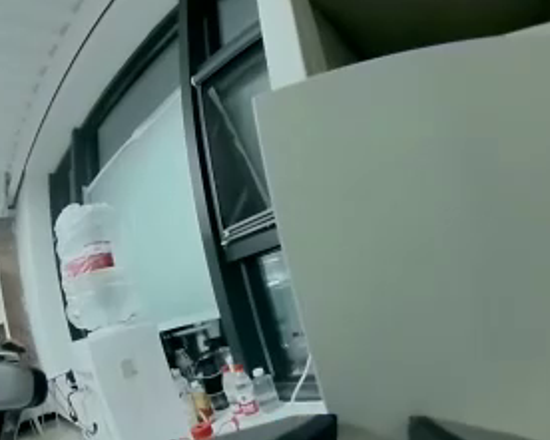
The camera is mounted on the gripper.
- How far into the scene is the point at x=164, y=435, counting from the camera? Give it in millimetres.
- It's roughly 962 millimetres from the lens.
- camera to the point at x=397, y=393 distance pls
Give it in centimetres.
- 9.3 centimetres or so.
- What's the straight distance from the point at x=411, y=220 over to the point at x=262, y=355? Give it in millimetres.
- Around 1318 millimetres.
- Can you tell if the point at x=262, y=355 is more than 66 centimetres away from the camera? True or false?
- True.
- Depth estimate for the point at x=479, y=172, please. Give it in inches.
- 3.8 inches from the camera.
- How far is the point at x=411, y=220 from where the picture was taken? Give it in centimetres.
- Estimated at 10.1 centimetres.
